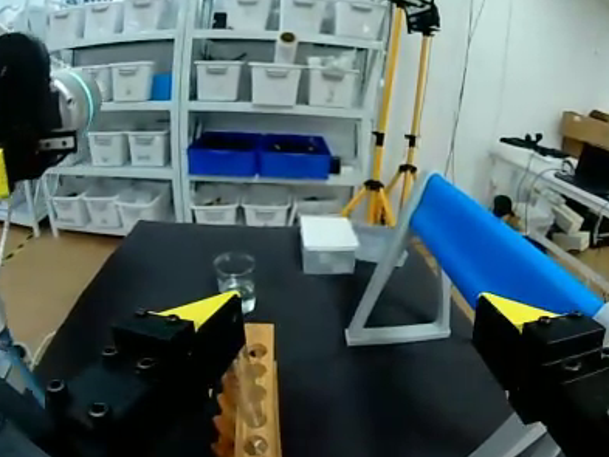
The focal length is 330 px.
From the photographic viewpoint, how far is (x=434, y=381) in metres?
0.39

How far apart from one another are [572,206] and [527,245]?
318.4 cm

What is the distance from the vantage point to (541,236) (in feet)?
7.01

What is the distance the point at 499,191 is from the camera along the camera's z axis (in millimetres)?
2533

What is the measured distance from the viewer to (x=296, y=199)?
2.24m

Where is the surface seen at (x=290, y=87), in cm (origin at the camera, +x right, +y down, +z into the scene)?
(-9.3, -75.1, 165.0)

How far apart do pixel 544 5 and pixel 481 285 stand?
10.950 feet

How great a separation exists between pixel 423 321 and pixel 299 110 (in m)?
1.51

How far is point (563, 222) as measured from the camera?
7.178ft

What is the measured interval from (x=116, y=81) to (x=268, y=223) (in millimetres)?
1319

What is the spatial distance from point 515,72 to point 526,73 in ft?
0.47

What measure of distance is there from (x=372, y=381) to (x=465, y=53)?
2594 mm

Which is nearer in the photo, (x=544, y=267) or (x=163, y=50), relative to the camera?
(x=544, y=267)

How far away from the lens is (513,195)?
8.392ft

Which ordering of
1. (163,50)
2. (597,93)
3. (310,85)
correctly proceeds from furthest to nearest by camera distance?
(597,93), (163,50), (310,85)

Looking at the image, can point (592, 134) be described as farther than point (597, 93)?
No

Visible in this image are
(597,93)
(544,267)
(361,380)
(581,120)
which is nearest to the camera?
(544,267)

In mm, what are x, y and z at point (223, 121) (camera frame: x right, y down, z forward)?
(-617, -766, 2286)

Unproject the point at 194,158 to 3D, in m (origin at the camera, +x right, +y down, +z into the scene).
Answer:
(-0.649, -0.382, 1.801)

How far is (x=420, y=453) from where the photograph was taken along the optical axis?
11.47 inches

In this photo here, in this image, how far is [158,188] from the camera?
2129mm

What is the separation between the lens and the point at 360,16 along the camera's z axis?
1541 millimetres

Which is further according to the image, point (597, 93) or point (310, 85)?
point (597, 93)
